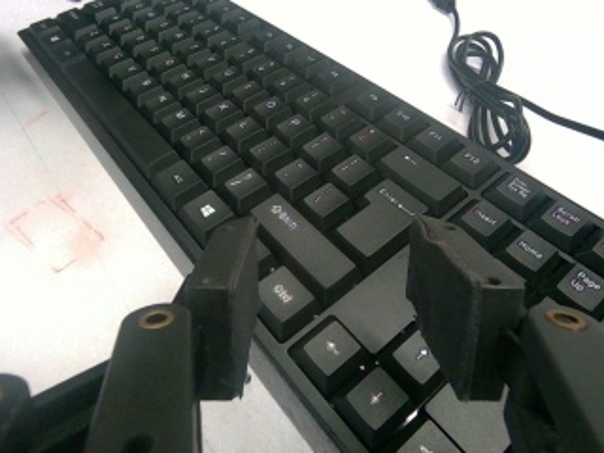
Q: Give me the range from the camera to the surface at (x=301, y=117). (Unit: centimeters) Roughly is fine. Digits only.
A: 19
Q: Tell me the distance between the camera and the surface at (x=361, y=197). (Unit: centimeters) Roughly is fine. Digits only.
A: 16
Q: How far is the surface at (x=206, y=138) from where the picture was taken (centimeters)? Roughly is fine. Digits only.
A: 19
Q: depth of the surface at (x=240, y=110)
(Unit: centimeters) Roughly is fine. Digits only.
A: 21
